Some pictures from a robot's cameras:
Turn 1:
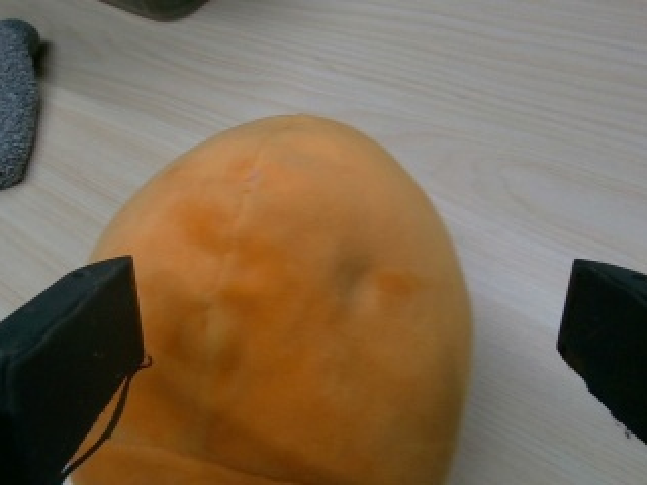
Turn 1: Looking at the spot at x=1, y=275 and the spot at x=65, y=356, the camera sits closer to the spot at x=65, y=356.
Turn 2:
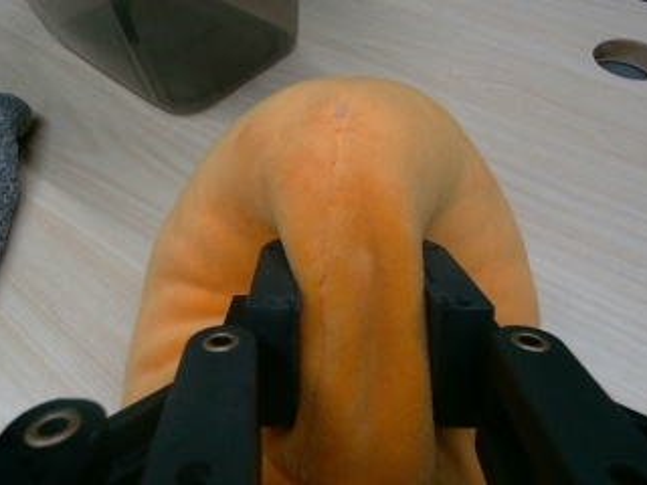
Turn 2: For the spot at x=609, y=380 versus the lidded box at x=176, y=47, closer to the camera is the spot at x=609, y=380.
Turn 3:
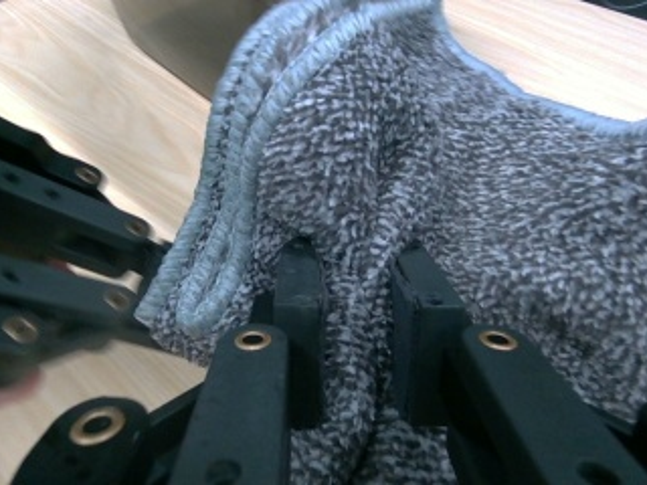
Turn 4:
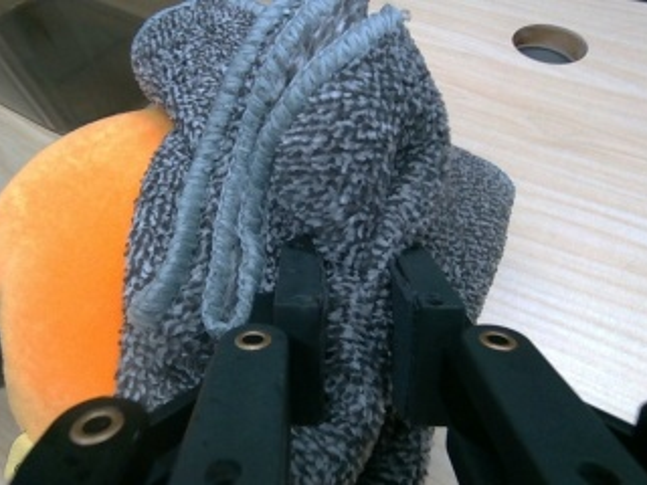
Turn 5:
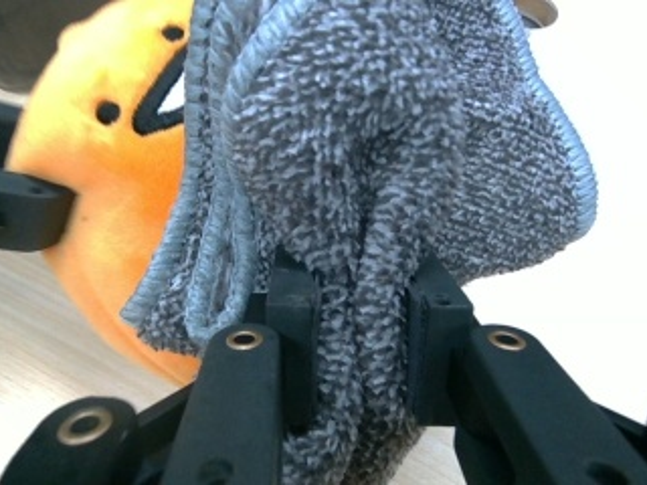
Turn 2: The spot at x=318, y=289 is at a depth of eight centimetres.
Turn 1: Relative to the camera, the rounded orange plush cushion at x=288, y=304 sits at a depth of ten centimetres.
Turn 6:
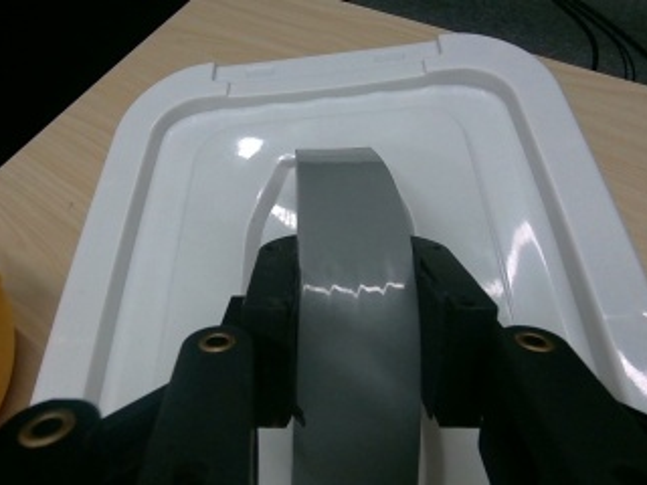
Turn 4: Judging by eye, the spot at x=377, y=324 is nine centimetres from the camera.
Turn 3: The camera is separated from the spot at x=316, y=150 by nine centimetres.
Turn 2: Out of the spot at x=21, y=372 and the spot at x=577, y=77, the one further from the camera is the spot at x=577, y=77.
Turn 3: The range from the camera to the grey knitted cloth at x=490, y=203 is thirteen centimetres.
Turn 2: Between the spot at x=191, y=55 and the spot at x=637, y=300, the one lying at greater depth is the spot at x=191, y=55.
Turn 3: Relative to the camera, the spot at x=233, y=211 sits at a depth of ten centimetres.
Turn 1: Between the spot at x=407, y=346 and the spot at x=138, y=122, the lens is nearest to the spot at x=407, y=346.
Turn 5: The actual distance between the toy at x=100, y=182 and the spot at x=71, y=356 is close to nine centimetres.
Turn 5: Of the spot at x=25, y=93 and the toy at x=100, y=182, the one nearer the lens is the toy at x=100, y=182.
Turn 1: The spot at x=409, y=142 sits twenty-four centimetres from the camera.
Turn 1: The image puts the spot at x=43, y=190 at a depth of twenty-six centimetres.
